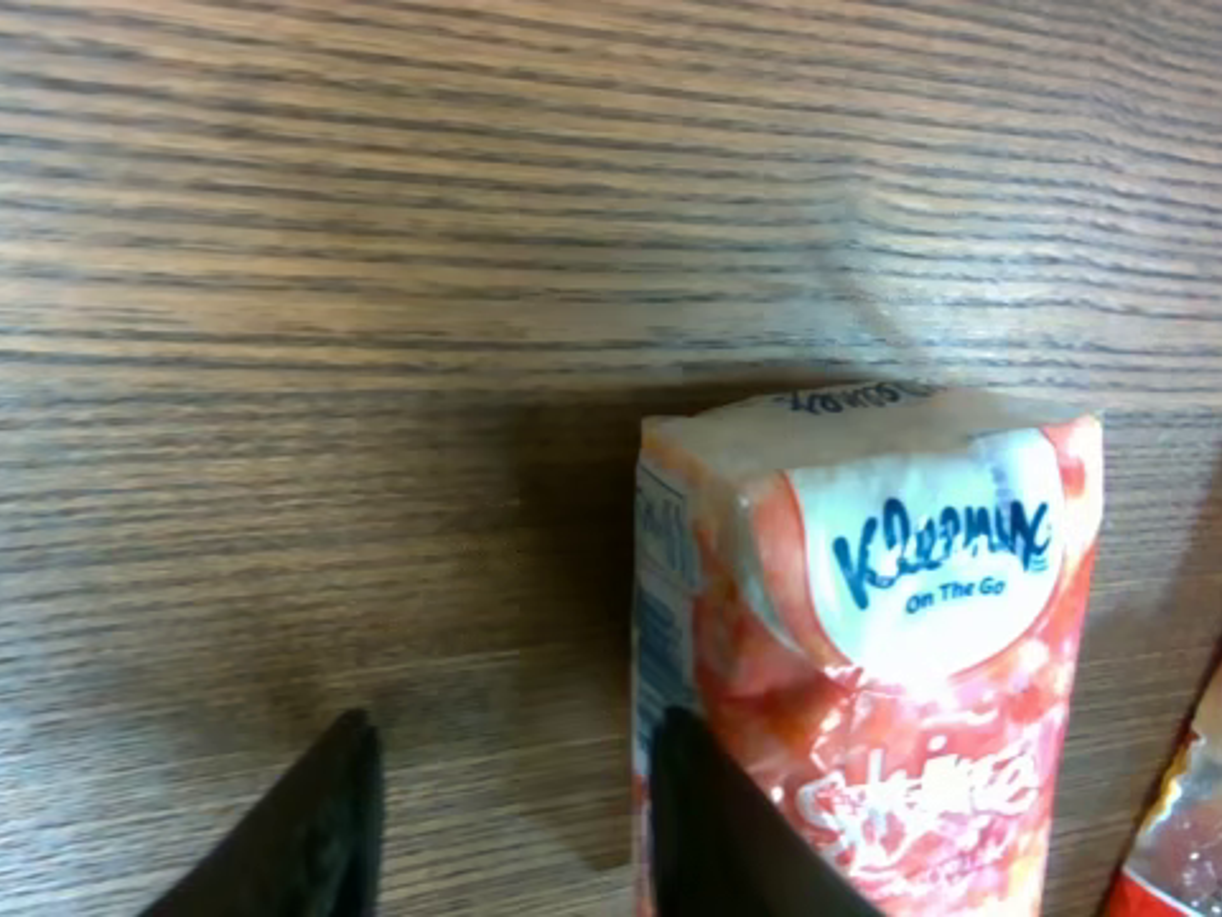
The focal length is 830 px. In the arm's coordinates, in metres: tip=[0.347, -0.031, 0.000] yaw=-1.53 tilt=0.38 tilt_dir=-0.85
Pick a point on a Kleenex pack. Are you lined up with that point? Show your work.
Kleenex pack: pixel (877, 635)
Going straight down, the gripper lands at: (481, 695)
Gap right in the picture ≈ 0.035 m
Gap up in the picture ≈ 0.018 m
Picture right, in the arm's axes = (cos(yaw), sin(yaw)) = (cos(-1.53), sin(-1.53)) = (0.041, -0.999)
Picture up, in the arm's axes = (-sin(yaw), cos(yaw)) = (0.999, 0.041)
Move = gap right · picture right + gap up · picture up = 0.035 · (0.041, -0.999) + 0.018 · (0.999, 0.041) = (0.019, -0.034) m
Goal = tip + move = (0.347, -0.031) + (0.019, -0.034) = (0.366, -0.065) m
Length of the move = √(0.019² + (-0.034)²) = 0.039 m
Lined up (within 0.02 m)? 0.039 ≥ 0.02, so no
